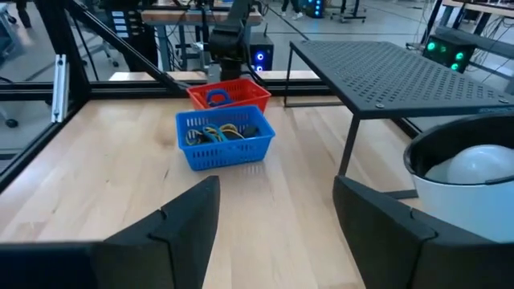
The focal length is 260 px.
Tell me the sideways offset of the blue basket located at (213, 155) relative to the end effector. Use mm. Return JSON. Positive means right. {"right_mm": -80}
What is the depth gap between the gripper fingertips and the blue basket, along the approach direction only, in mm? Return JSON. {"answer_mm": 285}
